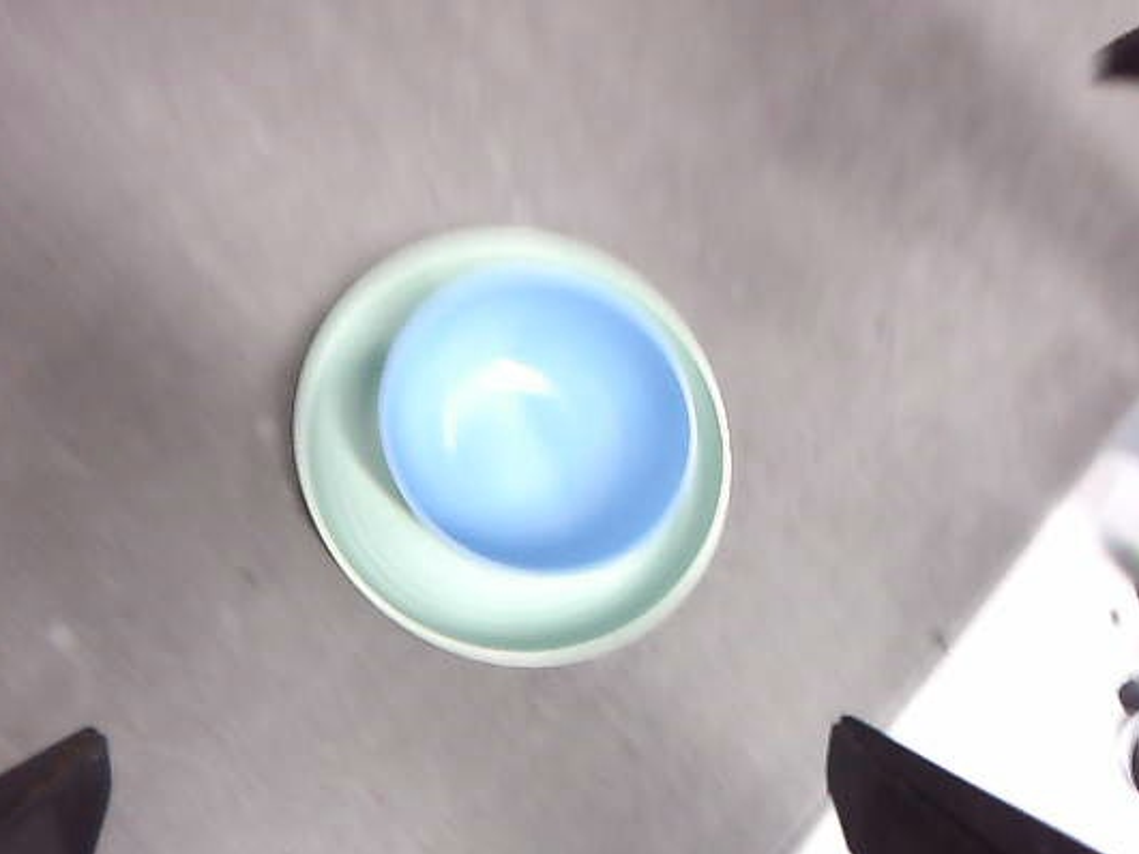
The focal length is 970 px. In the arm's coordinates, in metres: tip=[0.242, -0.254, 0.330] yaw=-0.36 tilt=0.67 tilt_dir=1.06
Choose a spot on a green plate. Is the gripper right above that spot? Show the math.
Green plate: at (492, 612)
Spot straight below the gripper: (394, 802)
Offset right in the image ≈ 0.043 m
Offset up in the image ≈ 0.081 m
Image right, in the arm's axes = (cos(yaw), sin(yaw)) = (cos(-0.36), sin(-0.36)) = (0.936, -0.352)
Image up, in the arm's axes = (-sin(yaw), cos(yaw)) = (0.352, 0.936)
Move = offset right × image right + offset up × image up = 0.043 × (0.936, -0.352) + 0.081 × (0.352, 0.936) = (0.069, 0.061) m
New position = tip + move = (0.242, -0.254) + (0.069, 0.061) = (0.311, -0.193) m
Length of the move = √(0.069² + 0.061²) = 0.092 m
Lined up (within 0.02 m)? 0.092 ≥ 0.02, so no
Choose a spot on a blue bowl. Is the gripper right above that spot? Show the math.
Blue bowl: at (535, 398)
Spot straight below the gripper: (394, 802)
Offset right in the image ≈ 0.066 m
Offset up in the image ≈ 0.188 m
Image right, in the arm's axes = (cos(yaw), sin(yaw)) = (cos(-0.36), sin(-0.36)) = (0.936, -0.352)
Image up, in the arm's axes = (-sin(yaw), cos(yaw)) = (0.352, 0.936)
Move = offset right × image right + offset up × image up = 0.066 × (0.936, -0.352) + 0.188 × (0.352, 0.936) = (0.128, 0.153) m
New position = tip + move = (0.242, -0.254) + (0.128, 0.153) = (0.370, -0.101) m
Length of the move = √(0.128² + 0.153²) = 0.199 m
Lined up (within 0.02 m)? 0.199 ≥ 0.02, so no
